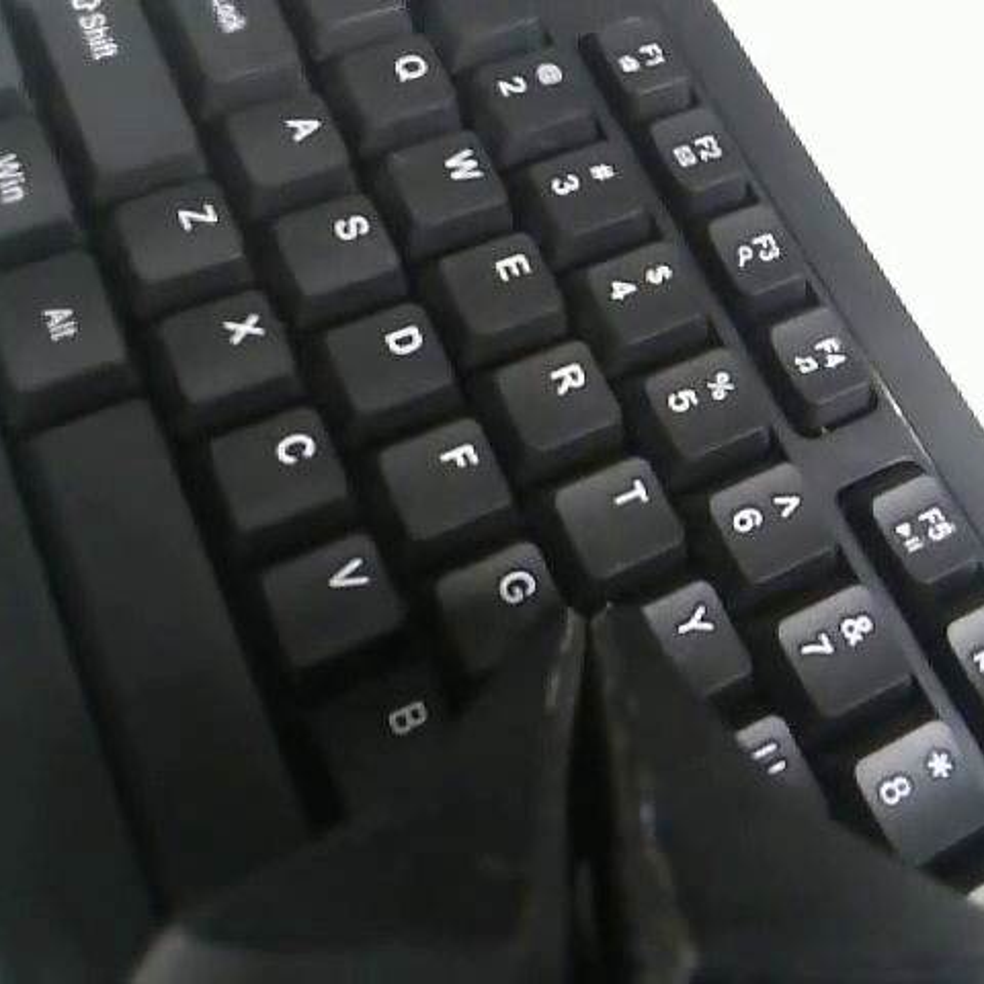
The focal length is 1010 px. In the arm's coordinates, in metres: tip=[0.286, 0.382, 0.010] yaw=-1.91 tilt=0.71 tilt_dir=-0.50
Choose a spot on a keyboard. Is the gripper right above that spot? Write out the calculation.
Keyboard: at (361, 329)
Spot straight below the gripper: (581, 736)
Gap right in the picture ≈ -0.030 m
Gap up in the picture ≈ 0.053 m
Picture right, in the arm's axes = (cos(yaw), sin(yaw)) = (cos(-1.91), sin(-1.91)) = (-0.333, -0.943)
Picture up, in the arm's axes = (-sin(yaw), cos(yaw)) = (0.943, -0.333)
Move = gap right × picture right + gap up × picture up = -0.030 × (-0.333, -0.943) + 0.053 × (0.943, -0.333) = (0.060, 0.011) m
Target = tip + move = (0.286, 0.382) + (0.060, 0.011) = (0.346, 0.393) m
Distance to move = √(0.060² + 0.011²) = 0.061 m
Lined up (within 0.02 m)? 0.061 ≥ 0.02, so no
